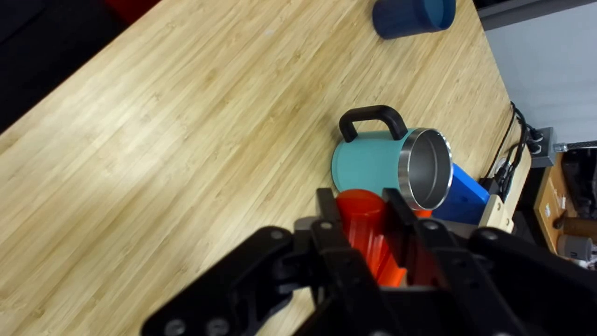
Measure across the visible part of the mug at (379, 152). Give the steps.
Actual size ≈ 13.7 cm
Edges: (340, 143), (452, 170)
Size in the image = √((452 - 340)² + (170 - 143)²) = 115 px
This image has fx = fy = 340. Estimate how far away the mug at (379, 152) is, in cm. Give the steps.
Depth = focal length × actual size / size in the image = 340 × 13.7 / 115 = 40.5 cm
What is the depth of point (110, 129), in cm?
28.7
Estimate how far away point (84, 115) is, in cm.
27.6
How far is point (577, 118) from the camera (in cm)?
111.5
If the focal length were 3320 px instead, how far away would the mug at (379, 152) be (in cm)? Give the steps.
Depth = focal length × actual size / size in the image = 3320 × 13.7 / 115 = 395.5 cm
